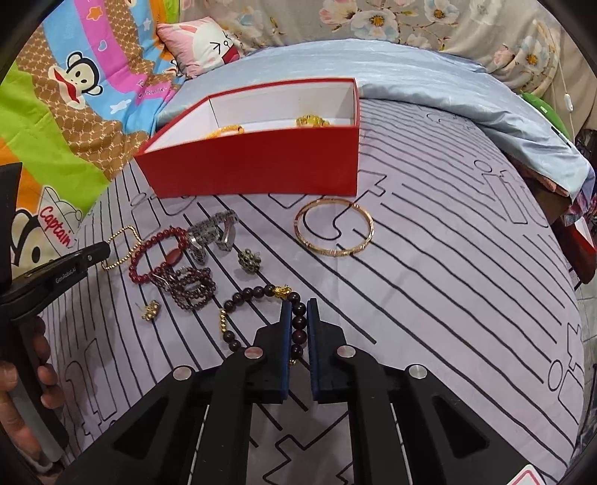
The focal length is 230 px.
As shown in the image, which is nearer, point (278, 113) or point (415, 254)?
point (415, 254)

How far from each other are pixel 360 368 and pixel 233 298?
0.356ft

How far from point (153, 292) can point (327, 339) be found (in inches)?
6.26

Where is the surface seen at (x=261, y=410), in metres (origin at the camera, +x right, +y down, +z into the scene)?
(-0.022, 0.092, 0.109)

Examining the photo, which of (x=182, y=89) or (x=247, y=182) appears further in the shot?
(x=182, y=89)

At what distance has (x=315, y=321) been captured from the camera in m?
0.096

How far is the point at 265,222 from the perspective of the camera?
192 mm

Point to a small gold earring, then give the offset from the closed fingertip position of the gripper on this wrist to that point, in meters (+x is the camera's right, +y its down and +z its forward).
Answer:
(150, 310), offset (-0.119, 0.010, 0.022)

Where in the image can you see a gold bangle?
[334, 228]

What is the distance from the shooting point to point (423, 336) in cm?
12.1

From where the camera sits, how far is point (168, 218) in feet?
0.708

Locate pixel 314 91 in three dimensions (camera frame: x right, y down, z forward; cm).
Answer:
(2.1, -22.4, 27.0)

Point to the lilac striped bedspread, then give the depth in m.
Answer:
[448, 284], 0.136 m

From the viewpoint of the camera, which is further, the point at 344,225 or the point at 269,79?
the point at 269,79

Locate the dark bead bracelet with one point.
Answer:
[258, 295]

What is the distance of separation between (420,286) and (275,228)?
0.120m

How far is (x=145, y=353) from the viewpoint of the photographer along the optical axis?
134 millimetres

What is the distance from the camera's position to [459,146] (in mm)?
230

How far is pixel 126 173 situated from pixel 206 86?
1.151ft

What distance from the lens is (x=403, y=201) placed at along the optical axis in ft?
0.605

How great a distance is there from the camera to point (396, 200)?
18.6 cm
